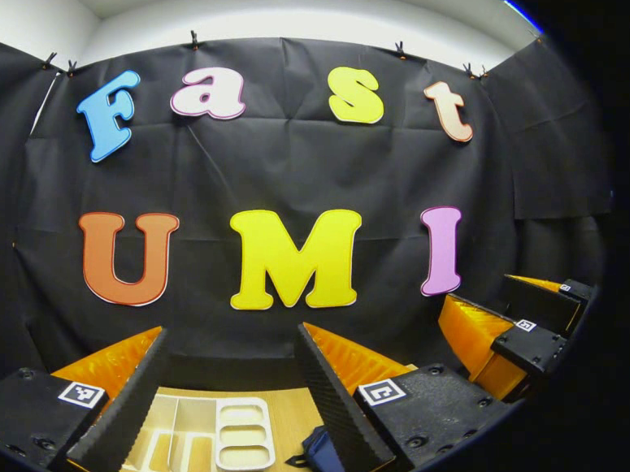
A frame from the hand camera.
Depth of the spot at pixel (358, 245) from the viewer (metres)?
0.710 m.
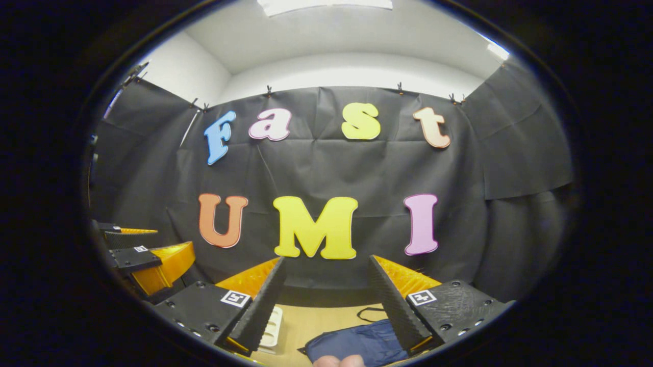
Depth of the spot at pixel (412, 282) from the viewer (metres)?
0.089 m.
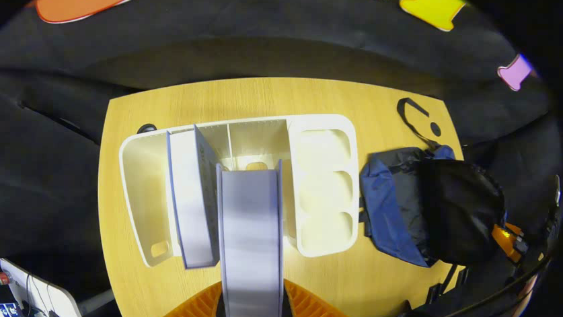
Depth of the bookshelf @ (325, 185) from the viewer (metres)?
0.301 m.
